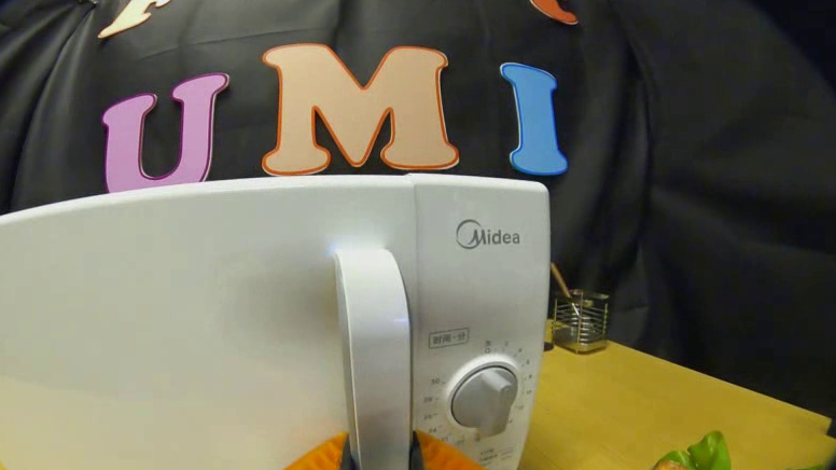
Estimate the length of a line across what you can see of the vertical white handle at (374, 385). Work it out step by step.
True size: about 2.0 cm
Edge pixels: (347, 388), (410, 382)
Size in pixels = sqrt((410 - 347)^2 + (388 - 382)^2) = 63 px
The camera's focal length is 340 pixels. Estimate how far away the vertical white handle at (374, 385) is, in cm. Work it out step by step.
Depth = focal length * true size / size in pixels = 340 * 2.0 / 63 = 10.8 cm
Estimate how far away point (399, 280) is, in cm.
10.8
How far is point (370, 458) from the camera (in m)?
0.108
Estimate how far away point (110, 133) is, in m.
0.474
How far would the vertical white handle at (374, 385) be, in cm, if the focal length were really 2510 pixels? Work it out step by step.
Depth = focal length * true size / size in pixels = 2510 * 2.0 / 63 = 79.7 cm
